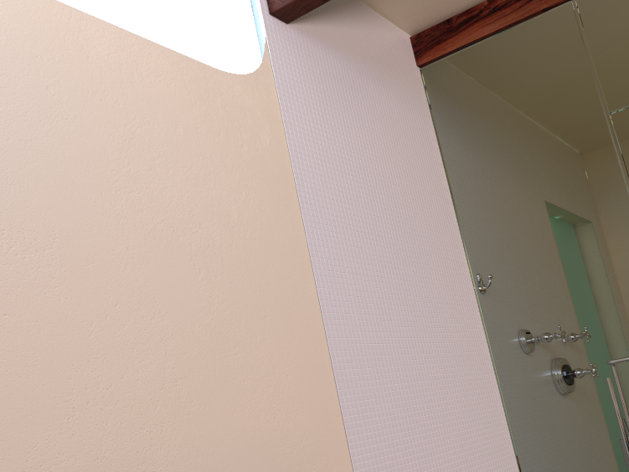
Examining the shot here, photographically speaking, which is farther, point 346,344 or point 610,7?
point 610,7

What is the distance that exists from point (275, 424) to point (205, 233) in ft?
1.57

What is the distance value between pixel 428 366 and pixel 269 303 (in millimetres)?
777

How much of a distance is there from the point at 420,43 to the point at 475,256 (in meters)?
0.96

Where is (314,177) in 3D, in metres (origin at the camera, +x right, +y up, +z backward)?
(0.00, 0.17, -2.22)

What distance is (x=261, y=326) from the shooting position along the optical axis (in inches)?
70.8

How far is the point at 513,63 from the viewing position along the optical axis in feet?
9.70

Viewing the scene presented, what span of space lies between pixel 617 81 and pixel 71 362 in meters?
2.19

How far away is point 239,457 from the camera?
160cm

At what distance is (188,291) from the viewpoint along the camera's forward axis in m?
1.64

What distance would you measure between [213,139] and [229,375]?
2.01 feet

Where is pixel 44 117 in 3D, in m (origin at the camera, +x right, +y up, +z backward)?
(-0.53, 0.23, -1.50)

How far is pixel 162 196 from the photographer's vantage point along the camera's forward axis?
1.68 metres

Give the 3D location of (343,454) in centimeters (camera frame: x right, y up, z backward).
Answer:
(8, -57, -190)

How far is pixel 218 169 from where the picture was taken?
188 centimetres

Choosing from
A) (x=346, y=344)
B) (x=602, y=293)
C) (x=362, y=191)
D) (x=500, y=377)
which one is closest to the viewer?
(x=346, y=344)

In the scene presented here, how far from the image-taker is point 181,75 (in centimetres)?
190

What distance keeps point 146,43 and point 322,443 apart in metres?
1.06

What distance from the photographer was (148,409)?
1.45 metres

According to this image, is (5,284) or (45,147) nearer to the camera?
(5,284)

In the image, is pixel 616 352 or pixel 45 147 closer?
pixel 45 147

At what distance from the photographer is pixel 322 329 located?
6.56 feet

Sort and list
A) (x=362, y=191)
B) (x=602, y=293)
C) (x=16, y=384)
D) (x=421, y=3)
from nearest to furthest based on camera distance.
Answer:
(x=16, y=384)
(x=362, y=191)
(x=602, y=293)
(x=421, y=3)
